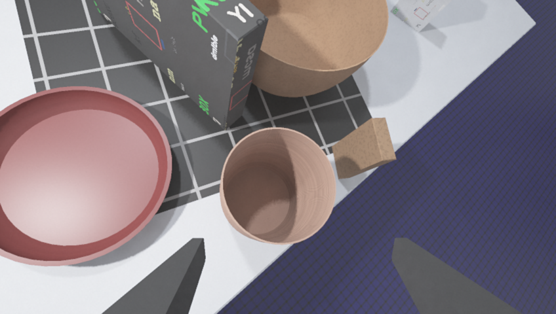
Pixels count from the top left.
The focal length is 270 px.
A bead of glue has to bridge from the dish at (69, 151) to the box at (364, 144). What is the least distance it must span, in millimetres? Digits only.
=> 168
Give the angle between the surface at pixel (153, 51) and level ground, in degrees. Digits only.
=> 90
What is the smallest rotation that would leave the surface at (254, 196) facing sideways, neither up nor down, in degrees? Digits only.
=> 90
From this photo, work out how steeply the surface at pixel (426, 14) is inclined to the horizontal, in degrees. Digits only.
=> 90
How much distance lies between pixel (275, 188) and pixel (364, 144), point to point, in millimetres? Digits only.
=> 95
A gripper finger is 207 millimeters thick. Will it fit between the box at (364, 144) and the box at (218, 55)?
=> nope
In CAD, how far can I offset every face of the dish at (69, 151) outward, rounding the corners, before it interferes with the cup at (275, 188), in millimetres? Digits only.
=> 44
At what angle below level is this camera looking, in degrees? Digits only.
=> 69
